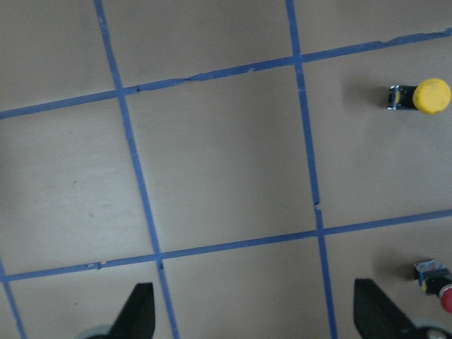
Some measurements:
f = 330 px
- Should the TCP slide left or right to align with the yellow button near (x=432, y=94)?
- Right.
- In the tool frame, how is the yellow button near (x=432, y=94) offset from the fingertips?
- Right: 8.1 inches / up: 4.7 inches / forward: 8.1 inches.
